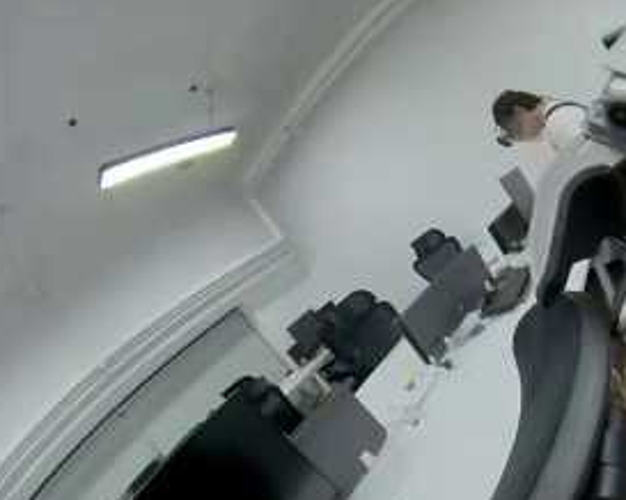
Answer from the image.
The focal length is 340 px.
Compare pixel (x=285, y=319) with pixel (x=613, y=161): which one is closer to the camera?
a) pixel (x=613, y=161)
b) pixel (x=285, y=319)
a)

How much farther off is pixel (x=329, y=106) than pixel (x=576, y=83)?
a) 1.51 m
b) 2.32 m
a)

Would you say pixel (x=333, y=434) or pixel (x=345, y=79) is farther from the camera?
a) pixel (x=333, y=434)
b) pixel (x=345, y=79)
b)

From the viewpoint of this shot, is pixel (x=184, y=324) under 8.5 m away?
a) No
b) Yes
b)

